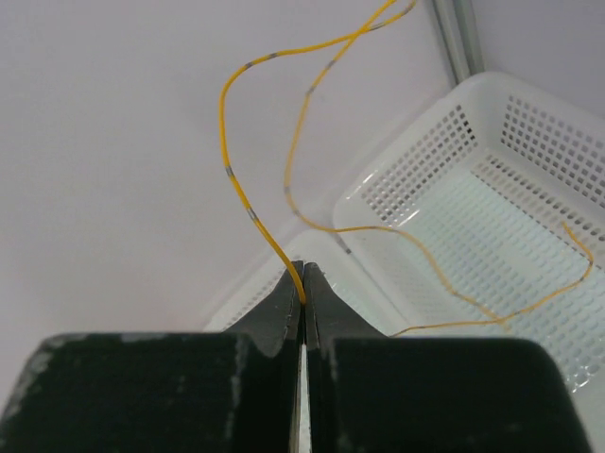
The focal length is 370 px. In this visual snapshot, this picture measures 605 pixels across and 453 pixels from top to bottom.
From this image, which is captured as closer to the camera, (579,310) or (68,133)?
(68,133)

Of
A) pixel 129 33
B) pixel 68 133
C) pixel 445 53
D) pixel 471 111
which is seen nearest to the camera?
pixel 129 33

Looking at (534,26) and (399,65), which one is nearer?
(534,26)

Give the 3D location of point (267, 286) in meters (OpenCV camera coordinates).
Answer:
(-0.052, 0.078, 0.500)

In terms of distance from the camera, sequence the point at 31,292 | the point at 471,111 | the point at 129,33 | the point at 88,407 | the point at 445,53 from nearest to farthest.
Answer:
the point at 88,407
the point at 129,33
the point at 31,292
the point at 445,53
the point at 471,111

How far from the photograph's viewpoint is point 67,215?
1.063 ft

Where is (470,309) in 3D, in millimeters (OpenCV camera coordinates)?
(195, 96, 439)

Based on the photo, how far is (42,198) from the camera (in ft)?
1.00

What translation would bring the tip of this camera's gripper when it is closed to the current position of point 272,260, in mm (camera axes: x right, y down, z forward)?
(-45, 26, 349)

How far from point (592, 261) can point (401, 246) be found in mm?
211

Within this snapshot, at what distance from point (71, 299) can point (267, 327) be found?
38.9 cm

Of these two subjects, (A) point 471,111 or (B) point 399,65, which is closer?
(B) point 399,65

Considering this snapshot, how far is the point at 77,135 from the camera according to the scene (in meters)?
0.29

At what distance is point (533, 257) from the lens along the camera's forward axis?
42.7 centimetres

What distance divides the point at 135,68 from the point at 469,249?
412 millimetres

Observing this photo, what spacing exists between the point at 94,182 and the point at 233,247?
0.18 metres

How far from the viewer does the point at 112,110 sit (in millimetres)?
289

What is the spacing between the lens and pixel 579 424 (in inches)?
1.18

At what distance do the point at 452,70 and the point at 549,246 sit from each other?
239 millimetres

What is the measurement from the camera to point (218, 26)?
0.29 meters

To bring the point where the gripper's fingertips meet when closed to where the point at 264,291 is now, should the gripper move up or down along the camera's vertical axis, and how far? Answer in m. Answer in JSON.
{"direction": "down", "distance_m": 0.067}

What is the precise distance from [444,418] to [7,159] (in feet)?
1.13

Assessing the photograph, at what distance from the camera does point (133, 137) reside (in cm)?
31.1

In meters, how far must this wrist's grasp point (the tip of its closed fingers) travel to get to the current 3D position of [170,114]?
0.23

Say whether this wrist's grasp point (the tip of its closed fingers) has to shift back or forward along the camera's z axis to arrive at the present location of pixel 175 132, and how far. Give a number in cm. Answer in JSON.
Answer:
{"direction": "forward", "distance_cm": 17.7}

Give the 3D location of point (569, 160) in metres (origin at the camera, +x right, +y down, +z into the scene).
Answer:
(0.287, -0.075, 0.400)

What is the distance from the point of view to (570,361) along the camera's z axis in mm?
377
